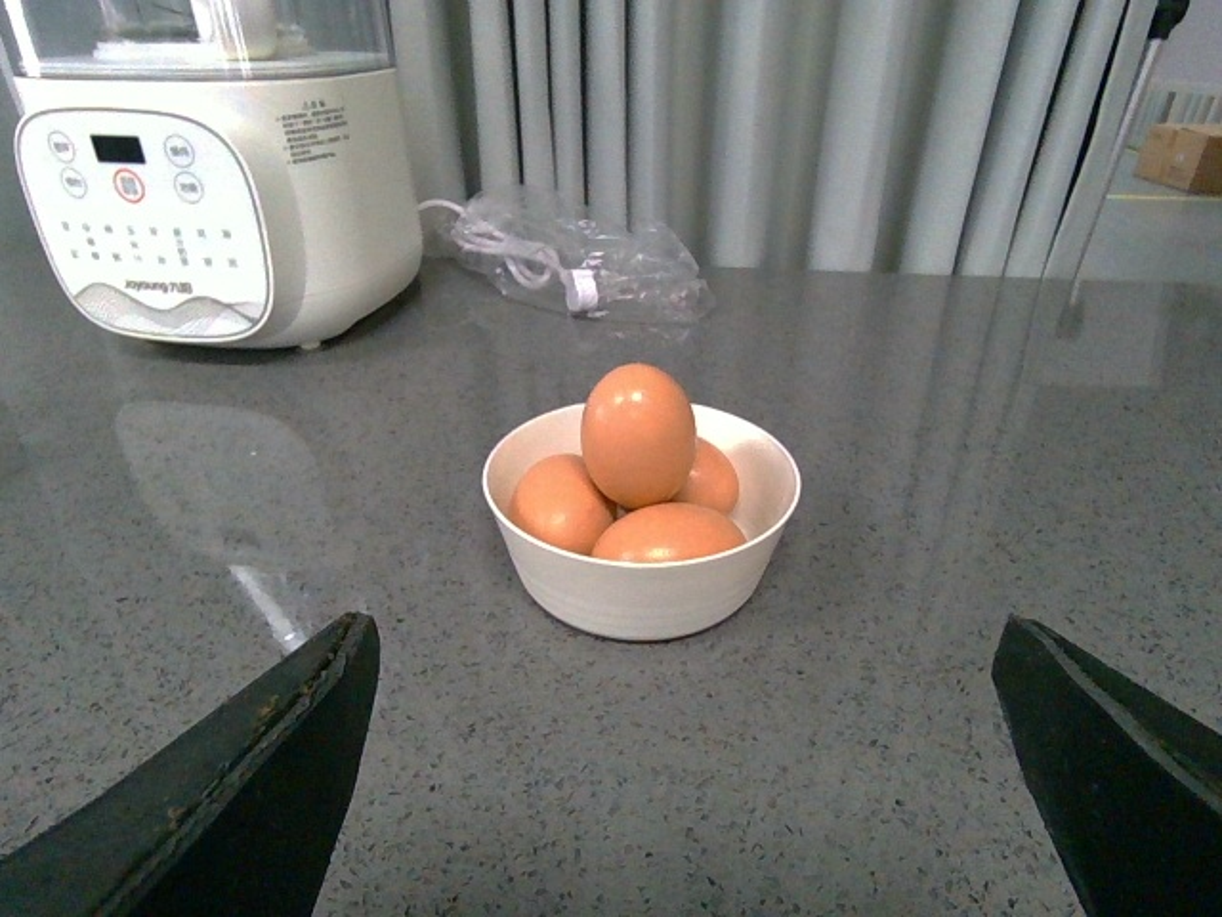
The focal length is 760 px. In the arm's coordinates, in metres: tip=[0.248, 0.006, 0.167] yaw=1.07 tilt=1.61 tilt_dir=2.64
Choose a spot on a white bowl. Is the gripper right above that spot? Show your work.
White bowl: at (617, 600)
Spot straight below the gripper: below the image
Gap right in the image ≈ -0.009 m
Gap up in the image ≈ 0.124 m
Image right, in the arm's axes = (cos(yaw), sin(yaw)) = (cos(1.07), sin(1.07)) = (0.480, 0.877)
Image up, in the arm's axes = (-sin(yaw), cos(yaw)) = (-0.877, 0.480)
Move = gap right × image right + gap up × image up = -0.009 × (0.480, 0.877) + 0.124 × (-0.877, 0.480) = (-0.113, 0.052) m
Target = tip + move = (0.248, 0.006) + (-0.113, 0.052) = (0.135, 0.058) m
Length of the move = √((-0.113)² + 0.052²) = 0.124 m
Lined up (within 0.02 m)? 0.124 ≥ 0.02, so no
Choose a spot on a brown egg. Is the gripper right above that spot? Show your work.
Brown egg: at (638, 421)
Spot straight below the gripper: below the image
Gap right in the image ≈ 0.000 m
Gap up in the image ≈ 0.163 m
Image right, in the arm's axes = (cos(yaw), sin(yaw)) = (cos(1.07), sin(1.07)) = (0.480, 0.877)
Image up, in the arm's axes = (-sin(yaw), cos(yaw)) = (-0.877, 0.480)
Move = gap right × image right + gap up × image up = 0.000 × (0.480, 0.877) + 0.163 × (-0.877, 0.480) = (-0.143, 0.078) m
Target = tip + move = (0.248, 0.006) + (-0.143, 0.078) = (0.105, 0.084) m
Length of the move = √((-0.143)² + 0.078²) = 0.163 m
Lined up (within 0.02 m)? 0.163 ≥ 0.02, so no
